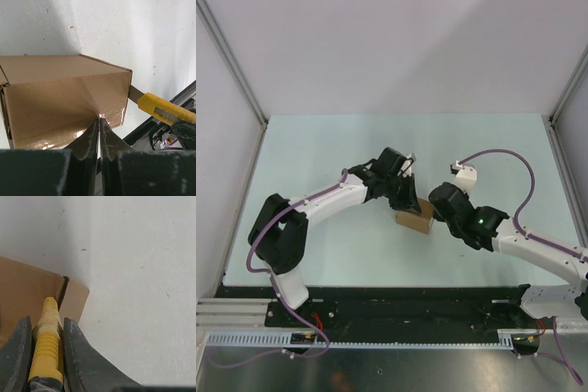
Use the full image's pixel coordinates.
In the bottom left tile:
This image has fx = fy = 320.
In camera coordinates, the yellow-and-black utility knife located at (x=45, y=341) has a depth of 11 cm.
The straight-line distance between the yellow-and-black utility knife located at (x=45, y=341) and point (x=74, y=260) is 20 cm.
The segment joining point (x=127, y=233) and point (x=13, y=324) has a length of 15 cm.
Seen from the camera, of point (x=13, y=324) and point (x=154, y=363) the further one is point (x=154, y=363).
